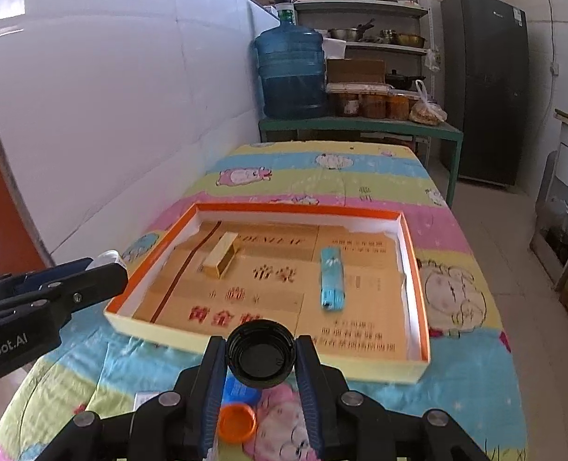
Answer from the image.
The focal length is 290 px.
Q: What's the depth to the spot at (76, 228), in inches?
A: 12.0in
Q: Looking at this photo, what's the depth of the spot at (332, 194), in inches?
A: 19.2in
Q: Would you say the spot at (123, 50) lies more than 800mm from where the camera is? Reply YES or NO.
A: NO
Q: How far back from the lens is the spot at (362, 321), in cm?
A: 25.4cm
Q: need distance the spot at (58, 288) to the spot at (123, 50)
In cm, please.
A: 44.0cm
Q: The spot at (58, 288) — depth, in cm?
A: 9.9cm
